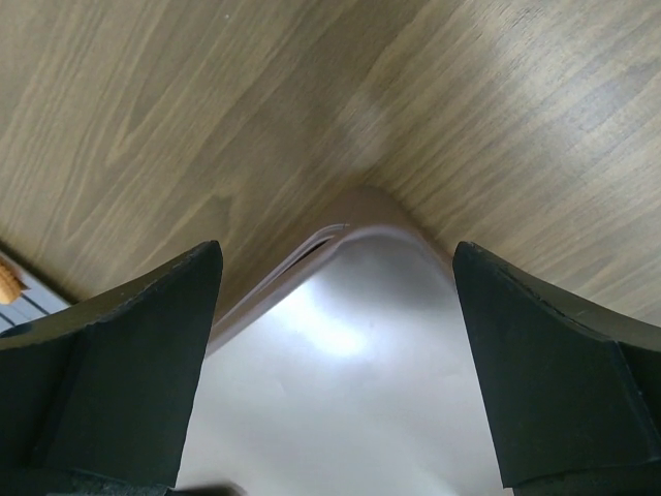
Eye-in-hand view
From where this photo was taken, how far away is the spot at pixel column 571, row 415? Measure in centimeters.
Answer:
8.1 cm
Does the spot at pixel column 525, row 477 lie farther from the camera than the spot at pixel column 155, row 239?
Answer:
Nope
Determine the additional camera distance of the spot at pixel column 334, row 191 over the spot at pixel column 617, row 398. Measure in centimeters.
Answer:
16.2 cm
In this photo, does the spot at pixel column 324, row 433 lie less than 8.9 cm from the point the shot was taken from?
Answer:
Nope
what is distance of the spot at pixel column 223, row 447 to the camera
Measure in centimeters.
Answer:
22.3 cm
